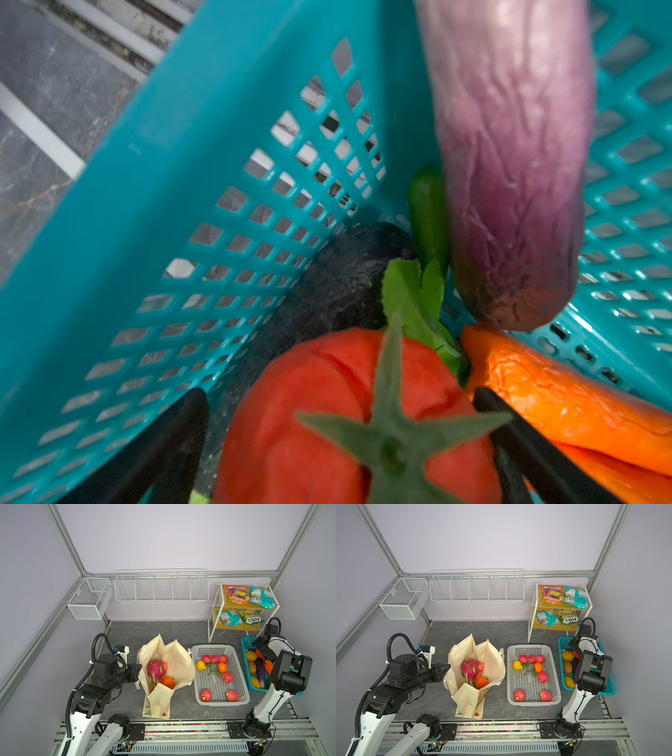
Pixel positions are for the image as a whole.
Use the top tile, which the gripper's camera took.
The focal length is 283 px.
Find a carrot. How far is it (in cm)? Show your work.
Position in the image: (564, 393)
Edge pixels: (582, 448), (609, 389)
Size in pixels = sqrt((609 - 582)^2 + (448 - 389)^2) = 65 px
True size: about 2.5 cm
Distance = focal length * true size / size in pixels = 283 * 2.5 / 65 = 10.9 cm
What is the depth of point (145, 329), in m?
0.076
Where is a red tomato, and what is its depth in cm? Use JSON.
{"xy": [302, 393], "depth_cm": 7.0}
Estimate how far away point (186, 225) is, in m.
0.063
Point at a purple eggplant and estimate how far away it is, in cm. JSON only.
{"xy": [511, 174], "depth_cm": 6.1}
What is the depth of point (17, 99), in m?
0.177
